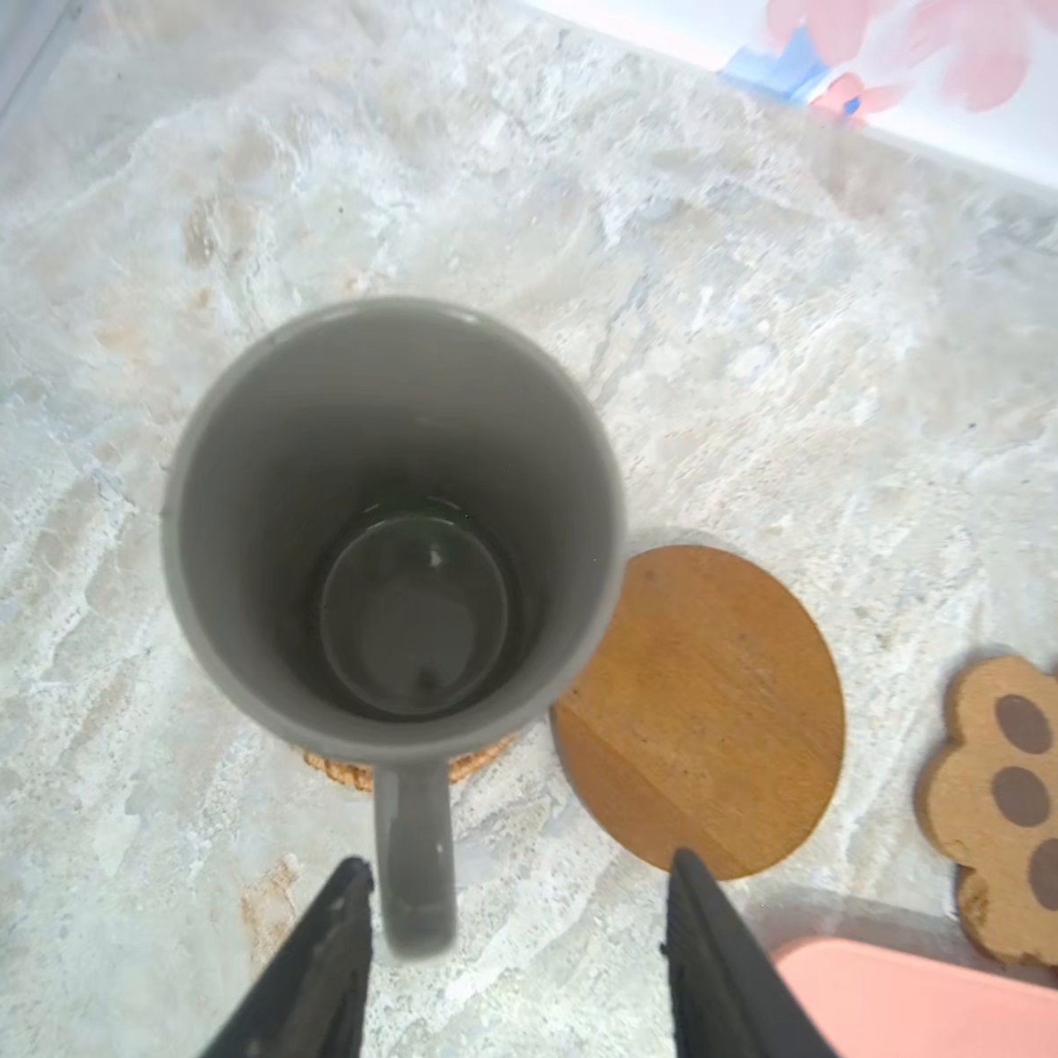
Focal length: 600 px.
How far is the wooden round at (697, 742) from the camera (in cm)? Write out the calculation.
True span ~ 10.5 cm
Edge pixels: (638, 856), (780, 584)
Span in the image = sqrt((780 - 638)**2 + (856 - 584)**2) = 307 px
Distance = focal length * true span / span in the image = 600 * 10.5 / 307 = 20.5 cm
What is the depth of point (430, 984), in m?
0.19
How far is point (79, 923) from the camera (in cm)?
18.1
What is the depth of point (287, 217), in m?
0.25
